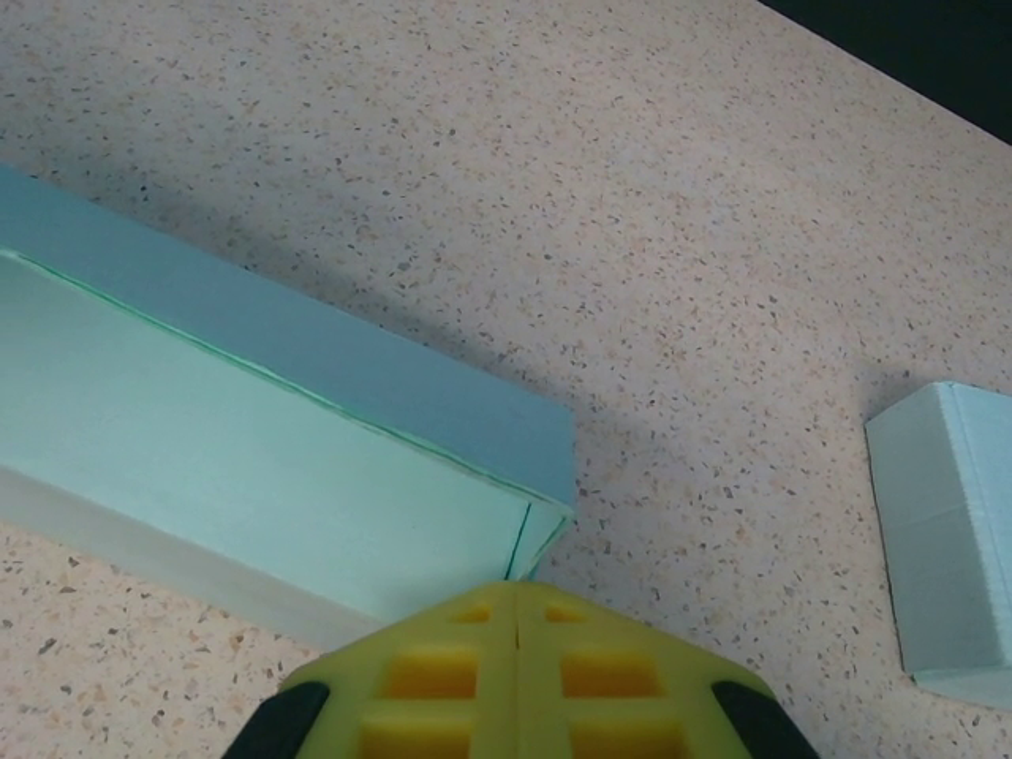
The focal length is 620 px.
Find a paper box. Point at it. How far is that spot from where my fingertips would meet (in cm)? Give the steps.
Where the fingertips would meet: pixel (517, 615), depth ≈ 9.3 cm
Paper box: pixel (940, 446), depth ≈ 22.4 cm
Forward = object depth - fingertip depth = 22.4 - 9.3 = 13.1 cm
Right of the fingertips ≈ 15.6 cm
Down from the fingertips ≈ -1.2 cm
Straight-line distance = sqrt(forward^2 + right^2 + down^2) = sqrt(13.1^2 + 15.6^2 + (-1.2)^2) = 20.4 cm
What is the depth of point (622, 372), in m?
0.250
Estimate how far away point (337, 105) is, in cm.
28.1
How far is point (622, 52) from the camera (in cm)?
35.4
